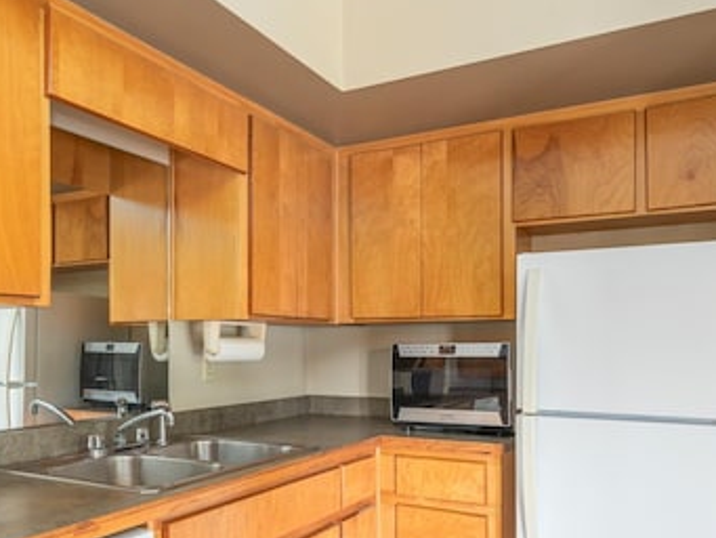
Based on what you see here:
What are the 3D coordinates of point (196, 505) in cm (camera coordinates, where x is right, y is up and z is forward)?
(-40, -58, 164)

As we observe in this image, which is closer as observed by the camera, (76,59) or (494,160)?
(76,59)

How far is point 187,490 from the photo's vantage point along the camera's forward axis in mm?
1609

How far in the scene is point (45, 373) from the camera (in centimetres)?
196

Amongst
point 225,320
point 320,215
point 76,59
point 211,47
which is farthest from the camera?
point 320,215

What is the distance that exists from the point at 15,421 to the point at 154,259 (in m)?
0.85

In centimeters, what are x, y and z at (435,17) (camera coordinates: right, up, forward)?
(24, 82, 244)

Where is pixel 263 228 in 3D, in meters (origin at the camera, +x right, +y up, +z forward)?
(-0.36, 0.15, 2.59)

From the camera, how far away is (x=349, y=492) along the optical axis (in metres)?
2.44

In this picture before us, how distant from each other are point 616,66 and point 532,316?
2.75ft

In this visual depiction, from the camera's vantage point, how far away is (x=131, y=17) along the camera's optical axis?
6.10 ft

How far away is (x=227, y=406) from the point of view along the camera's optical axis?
287cm

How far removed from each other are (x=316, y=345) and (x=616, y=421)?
1.61 m

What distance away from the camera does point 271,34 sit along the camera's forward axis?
6.95ft

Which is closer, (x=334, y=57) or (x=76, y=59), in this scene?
(x=76, y=59)

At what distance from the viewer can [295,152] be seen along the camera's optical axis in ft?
9.39

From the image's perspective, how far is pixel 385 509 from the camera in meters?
2.66

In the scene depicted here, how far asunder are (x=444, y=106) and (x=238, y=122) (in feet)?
2.60

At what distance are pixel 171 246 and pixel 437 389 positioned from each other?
1.21 m

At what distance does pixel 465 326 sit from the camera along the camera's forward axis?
3.24 meters

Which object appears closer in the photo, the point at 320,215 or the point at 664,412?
the point at 664,412

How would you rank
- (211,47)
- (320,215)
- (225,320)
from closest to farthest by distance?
(211,47)
(225,320)
(320,215)

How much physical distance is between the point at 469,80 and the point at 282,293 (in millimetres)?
995
